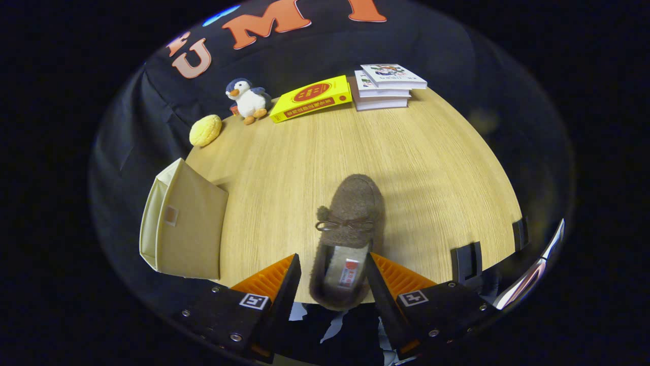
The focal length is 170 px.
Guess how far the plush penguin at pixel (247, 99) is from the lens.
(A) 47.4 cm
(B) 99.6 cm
A
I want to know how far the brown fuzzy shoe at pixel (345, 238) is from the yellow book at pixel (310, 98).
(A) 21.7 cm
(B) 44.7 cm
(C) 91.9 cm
B
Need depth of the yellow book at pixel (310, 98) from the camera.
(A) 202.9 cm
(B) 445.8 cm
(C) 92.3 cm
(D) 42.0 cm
D
